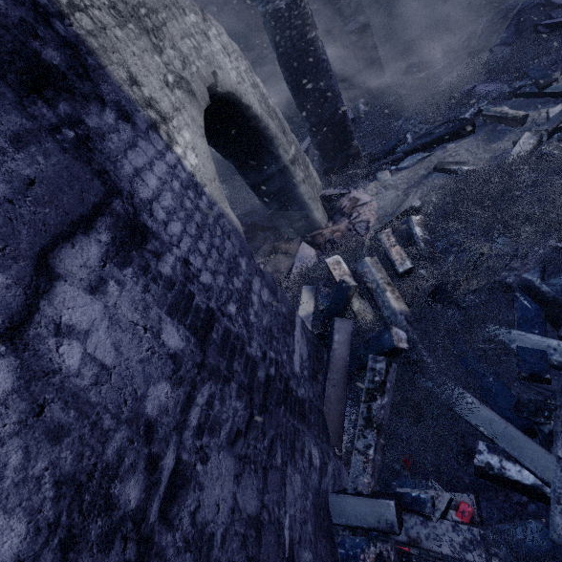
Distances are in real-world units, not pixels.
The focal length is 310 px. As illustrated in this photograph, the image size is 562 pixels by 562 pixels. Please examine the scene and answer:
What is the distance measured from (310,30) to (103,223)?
20.6 ft

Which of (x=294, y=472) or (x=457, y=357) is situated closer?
(x=294, y=472)

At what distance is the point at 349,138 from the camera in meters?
6.39

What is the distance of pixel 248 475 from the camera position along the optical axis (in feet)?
5.81

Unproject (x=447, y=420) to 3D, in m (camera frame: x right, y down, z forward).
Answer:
(1.47, 1.22, 2.62)

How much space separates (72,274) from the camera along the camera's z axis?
1.26 meters

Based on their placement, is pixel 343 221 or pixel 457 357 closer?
pixel 457 357

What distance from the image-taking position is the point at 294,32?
5.85 metres

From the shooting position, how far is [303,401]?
270 centimetres

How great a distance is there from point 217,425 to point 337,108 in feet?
21.1

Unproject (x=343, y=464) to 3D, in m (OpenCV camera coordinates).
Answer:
(0.58, 1.68, 2.75)

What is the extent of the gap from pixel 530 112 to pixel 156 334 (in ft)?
22.5

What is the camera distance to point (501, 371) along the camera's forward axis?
2.53 m

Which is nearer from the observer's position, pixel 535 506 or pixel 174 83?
pixel 535 506

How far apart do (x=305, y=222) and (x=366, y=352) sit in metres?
3.28

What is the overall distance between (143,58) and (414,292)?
328 cm

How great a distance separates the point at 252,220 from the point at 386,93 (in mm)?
5995

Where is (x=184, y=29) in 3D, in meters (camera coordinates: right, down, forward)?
(-0.97, -2.55, 3.17)

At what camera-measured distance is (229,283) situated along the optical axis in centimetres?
223

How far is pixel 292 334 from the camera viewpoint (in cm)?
292

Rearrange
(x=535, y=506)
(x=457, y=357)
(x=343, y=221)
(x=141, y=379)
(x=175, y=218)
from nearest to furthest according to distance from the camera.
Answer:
(x=141, y=379), (x=175, y=218), (x=535, y=506), (x=457, y=357), (x=343, y=221)

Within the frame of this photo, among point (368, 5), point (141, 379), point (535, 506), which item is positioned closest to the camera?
point (141, 379)

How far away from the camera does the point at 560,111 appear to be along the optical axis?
14.7ft
